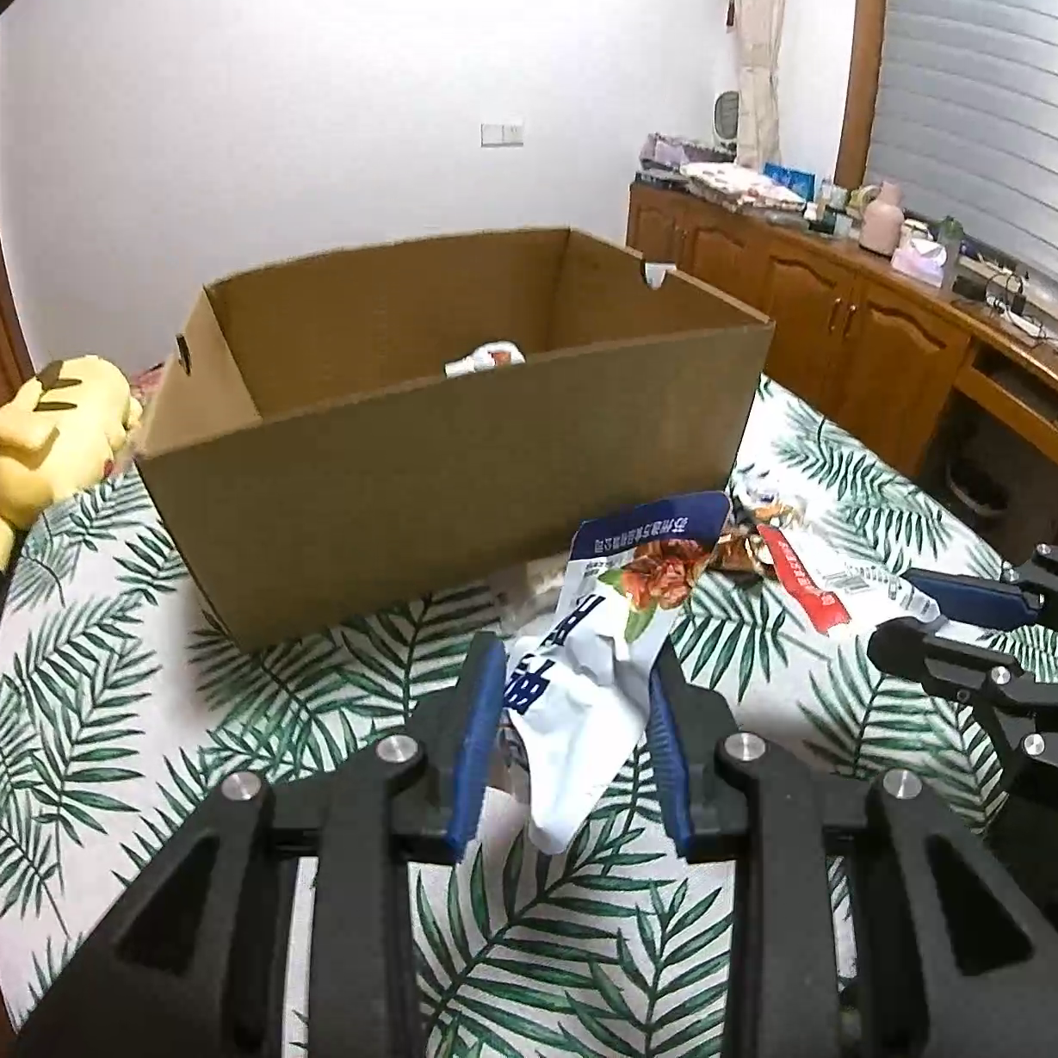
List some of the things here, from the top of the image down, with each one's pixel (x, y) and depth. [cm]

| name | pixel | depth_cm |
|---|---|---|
| light switch | [491, 134] | 159.5 |
| blue box | [802, 182] | 154.1 |
| pink vase | [883, 219] | 124.2 |
| tissue box | [923, 261] | 112.7 |
| wooden cabinet | [807, 294] | 139.7 |
| wooden cabinet | [898, 363] | 118.7 |
| cardboard box | [328, 438] | 17.5 |

